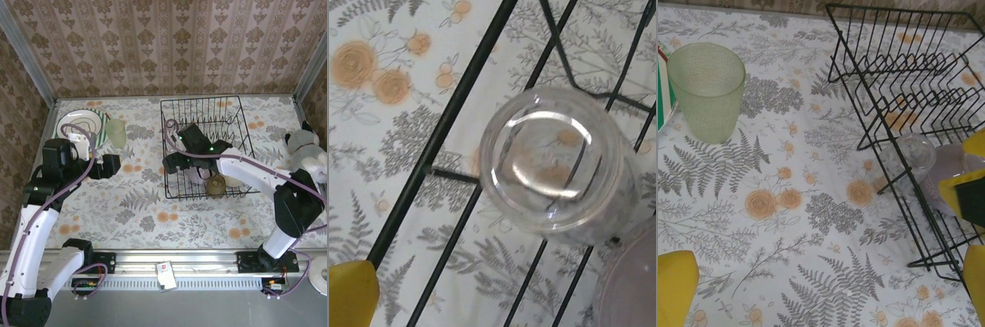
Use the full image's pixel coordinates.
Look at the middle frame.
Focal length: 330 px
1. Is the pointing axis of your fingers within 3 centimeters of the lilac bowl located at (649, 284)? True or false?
False
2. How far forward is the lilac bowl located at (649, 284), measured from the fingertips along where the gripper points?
2.9 centimeters
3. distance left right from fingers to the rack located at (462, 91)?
2.6 centimeters left
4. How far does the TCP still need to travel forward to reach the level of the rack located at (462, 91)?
4.5 centimeters
